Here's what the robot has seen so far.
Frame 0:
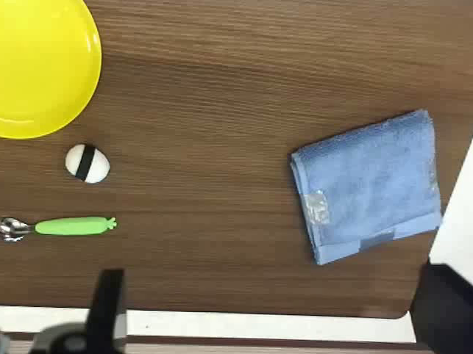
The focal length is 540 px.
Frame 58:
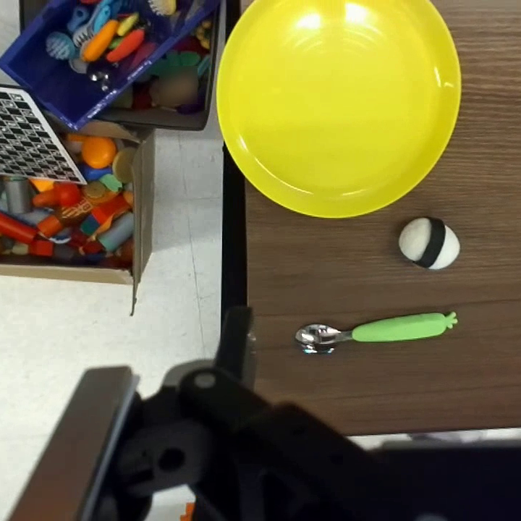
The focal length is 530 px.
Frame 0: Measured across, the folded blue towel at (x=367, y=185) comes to 0.171 meters.
